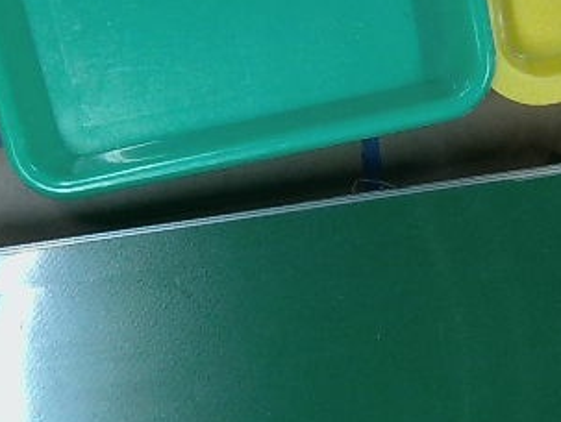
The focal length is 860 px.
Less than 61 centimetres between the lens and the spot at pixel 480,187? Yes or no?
Yes.
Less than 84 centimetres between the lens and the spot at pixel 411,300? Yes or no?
Yes.
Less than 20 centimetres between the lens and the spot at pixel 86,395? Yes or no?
No.
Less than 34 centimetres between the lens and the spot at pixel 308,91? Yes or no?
No.
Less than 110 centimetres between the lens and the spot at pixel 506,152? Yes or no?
Yes.
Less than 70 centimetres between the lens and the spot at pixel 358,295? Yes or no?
Yes.
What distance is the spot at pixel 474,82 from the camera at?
42.8 centimetres.
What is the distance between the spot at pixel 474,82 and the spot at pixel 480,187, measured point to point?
6.2 centimetres.
